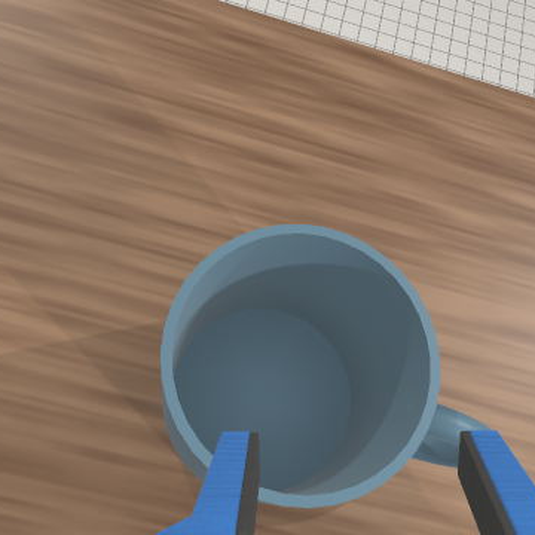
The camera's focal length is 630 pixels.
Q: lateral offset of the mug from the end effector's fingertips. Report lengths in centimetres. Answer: 0.9 centimetres left
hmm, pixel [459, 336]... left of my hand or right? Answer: right
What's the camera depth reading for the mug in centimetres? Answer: 25.9 centimetres
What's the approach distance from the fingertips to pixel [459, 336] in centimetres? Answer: 15.3 centimetres
